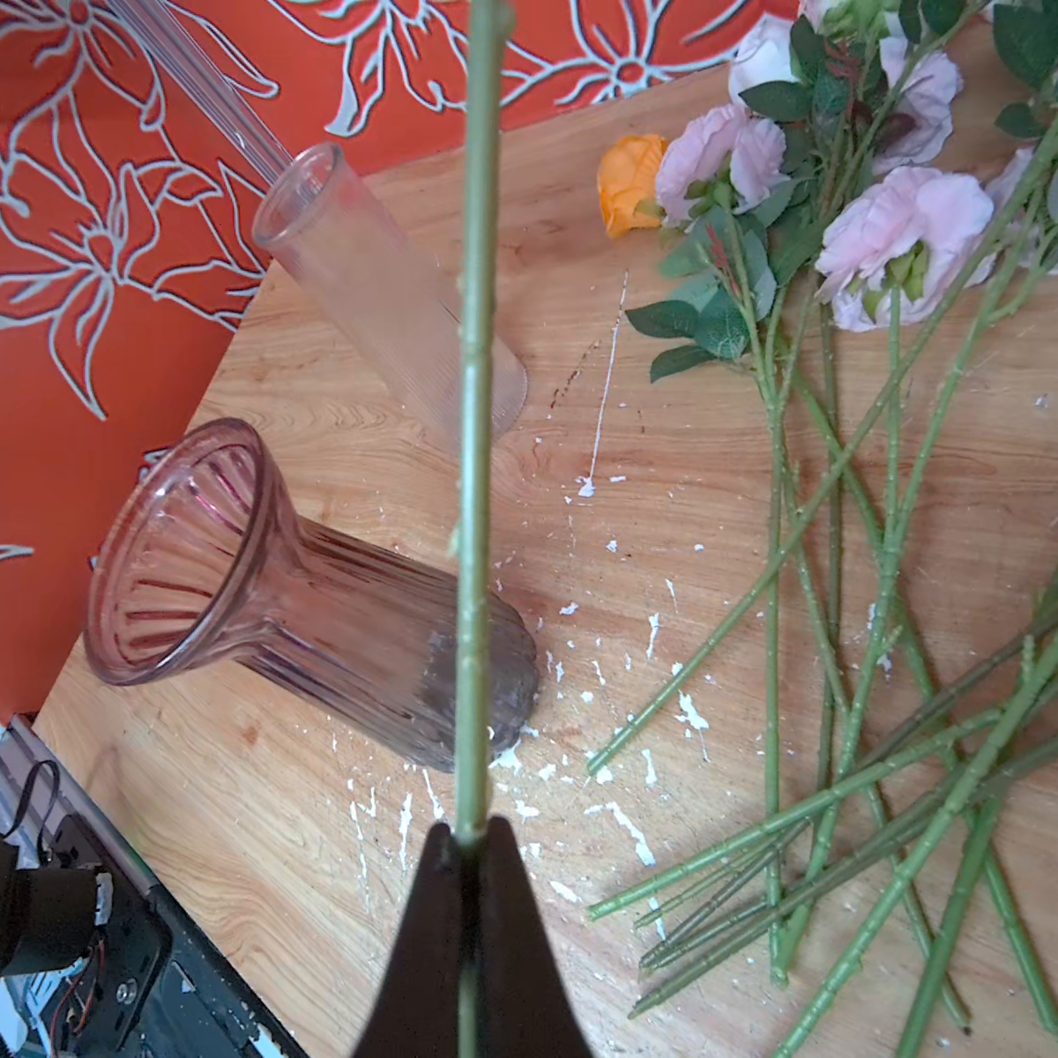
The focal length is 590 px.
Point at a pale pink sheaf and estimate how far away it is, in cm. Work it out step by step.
Location: (934, 207)
Edge pixels: (845, 208), (952, 284)
Apparent size = √((952 − 845)² + (284 − 208)²) = 131 px
Physical size ≈ 6.3 cm
Depth = focal length × physical size / apparent size = 590 × 6.3 / 131 = 28.4 cm
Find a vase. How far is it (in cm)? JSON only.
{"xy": [323, 626], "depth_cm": 23.6}
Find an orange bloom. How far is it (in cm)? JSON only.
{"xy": [628, 167], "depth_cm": 41.8}
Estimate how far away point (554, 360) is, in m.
0.45
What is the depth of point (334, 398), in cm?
58.8
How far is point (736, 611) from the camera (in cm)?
29.1
